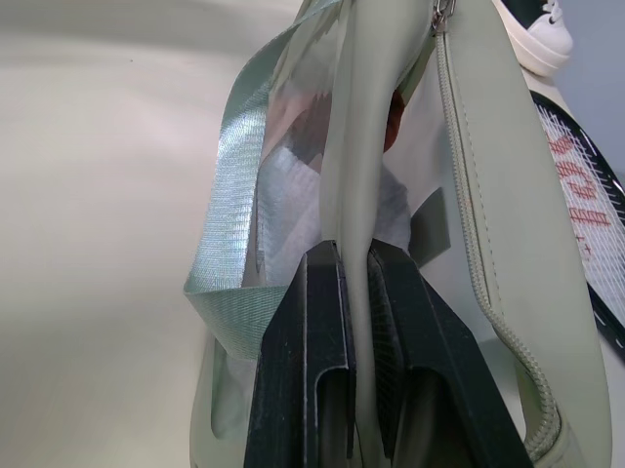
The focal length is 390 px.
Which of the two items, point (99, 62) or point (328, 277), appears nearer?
point (328, 277)

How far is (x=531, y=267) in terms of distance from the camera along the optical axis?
0.265ft

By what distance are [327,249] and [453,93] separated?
5.2 cm

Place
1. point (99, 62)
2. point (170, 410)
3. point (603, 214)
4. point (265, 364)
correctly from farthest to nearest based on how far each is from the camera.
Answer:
point (603, 214) > point (99, 62) > point (170, 410) > point (265, 364)

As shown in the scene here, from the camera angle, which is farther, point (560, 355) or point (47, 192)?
point (47, 192)

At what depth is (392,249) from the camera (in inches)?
3.02

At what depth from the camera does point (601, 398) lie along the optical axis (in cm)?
7.3

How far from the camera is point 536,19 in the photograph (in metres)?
0.559

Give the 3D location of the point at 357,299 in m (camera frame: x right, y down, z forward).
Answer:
(0.009, 0.013, 0.074)

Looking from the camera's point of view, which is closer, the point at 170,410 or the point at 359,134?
the point at 359,134

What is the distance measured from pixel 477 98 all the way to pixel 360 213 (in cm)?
4.6

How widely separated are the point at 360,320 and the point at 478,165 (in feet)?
0.150

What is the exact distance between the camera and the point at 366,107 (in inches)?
3.33

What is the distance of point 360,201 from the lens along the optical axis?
80 mm

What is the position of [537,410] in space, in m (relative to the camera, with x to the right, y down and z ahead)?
(0.041, 0.032, 0.068)

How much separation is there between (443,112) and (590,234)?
46.1 centimetres

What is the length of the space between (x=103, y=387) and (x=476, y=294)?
166 mm

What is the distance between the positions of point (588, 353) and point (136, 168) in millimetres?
221

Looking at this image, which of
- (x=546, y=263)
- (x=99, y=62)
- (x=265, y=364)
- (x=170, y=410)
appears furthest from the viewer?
(x=99, y=62)

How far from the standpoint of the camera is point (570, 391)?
71 mm

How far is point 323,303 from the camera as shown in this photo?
2.62 inches

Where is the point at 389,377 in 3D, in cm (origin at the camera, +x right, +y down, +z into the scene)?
(1.3, 2.3, 6.3)

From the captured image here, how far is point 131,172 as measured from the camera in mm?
219
